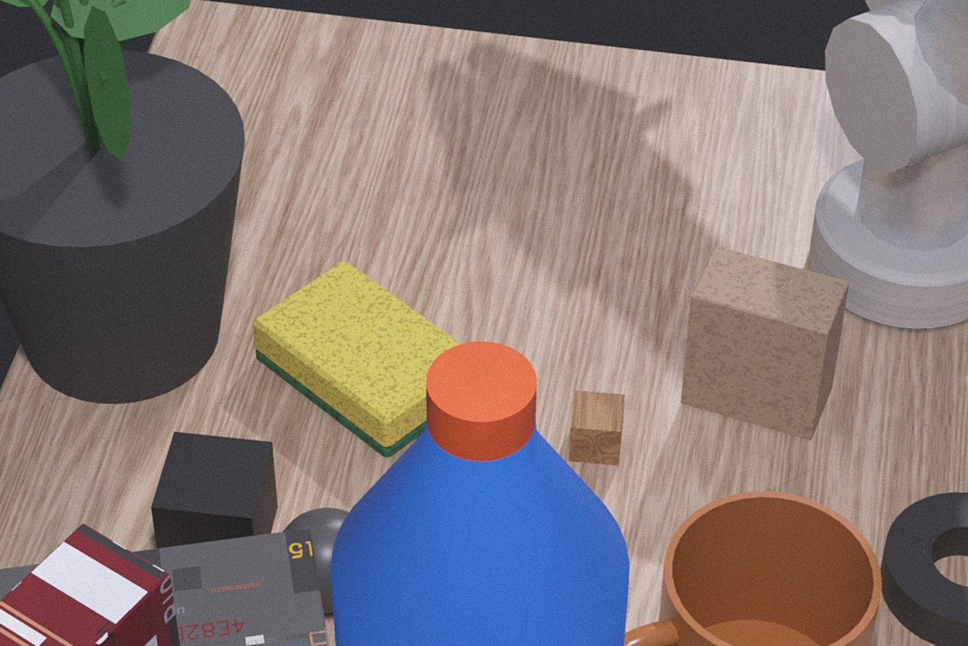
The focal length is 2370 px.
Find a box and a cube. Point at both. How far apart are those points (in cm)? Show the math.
Box: at (763, 342), depth: about 101.1 cm
Cube: at (214, 490), depth: about 96.5 cm
Difference across the image: about 23.7 cm
Depth difference = 101.1 - 96.5 = 4.6 cm
Total distance = sqrt(difference across the image^2 + depth difference^2) = sqrt(23.7^2 + 4.6^2) = 24.1 cm
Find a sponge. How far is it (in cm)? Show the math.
Position in the image: (354, 355)
Edges: (316, 405), (397, 299)
Span in the image = sqrt((397 - 316)^2 + (405 - 299)^2) = 133 px
Physical span: about 6.1 cm
Depth = focal length * physical span / span in the image = 2370 * 6.1 / 133 = 108.7 cm
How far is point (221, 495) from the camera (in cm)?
96.3
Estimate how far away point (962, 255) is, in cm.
107.5
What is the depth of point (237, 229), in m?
1.135
